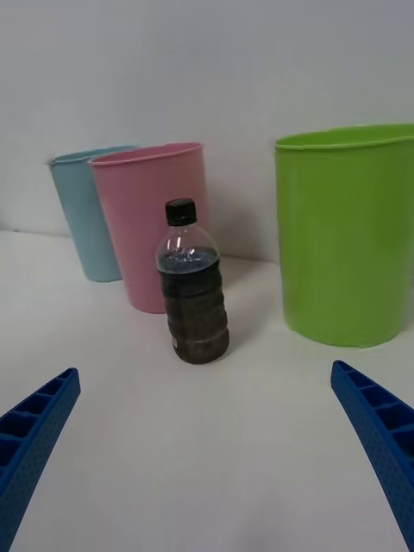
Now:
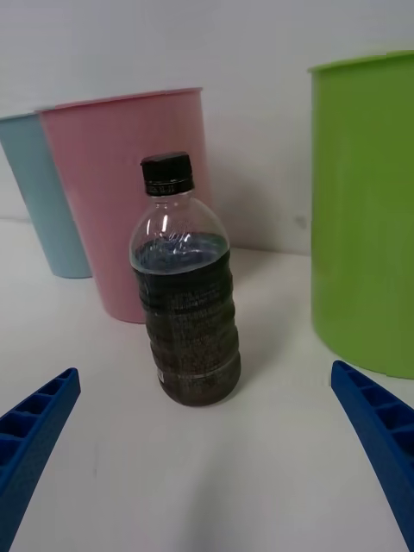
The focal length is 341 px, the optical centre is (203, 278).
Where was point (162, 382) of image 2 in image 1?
[175, 347]
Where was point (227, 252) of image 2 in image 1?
[217, 260]
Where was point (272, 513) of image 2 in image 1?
[242, 416]
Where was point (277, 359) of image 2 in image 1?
[255, 335]
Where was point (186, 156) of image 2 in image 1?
[192, 202]
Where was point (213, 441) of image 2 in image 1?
[209, 382]
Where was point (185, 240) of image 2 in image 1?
[191, 253]
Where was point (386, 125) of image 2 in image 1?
[309, 185]
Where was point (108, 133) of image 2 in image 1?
[140, 181]
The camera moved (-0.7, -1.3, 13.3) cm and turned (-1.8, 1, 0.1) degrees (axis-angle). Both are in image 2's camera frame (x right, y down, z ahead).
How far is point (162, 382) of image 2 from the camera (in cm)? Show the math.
In image 1: (175, 347)
Lens distortion: small
Without the rotation = (175, 347) rotated by (1.8, -1, -0.1) degrees = (169, 336)
Disparity in y = 336 − 382 = -46 px
Pixels from centre = 336 − 278 = 58 px
Depth = (focal length × move down − pixels from centre × move ahead) ÷ disparity = (341 × (-1.3) − 58 × 13.3) ÷ (-46) = (-443.3 − 771.4) ÷ (-46) = -1214.7 ÷ (-46) = 26.4 cm
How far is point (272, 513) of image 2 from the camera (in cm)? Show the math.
In image 1: (242, 416)
Lens distortion: too large to triangulate
Depth by eye ≈ 18.9 cm
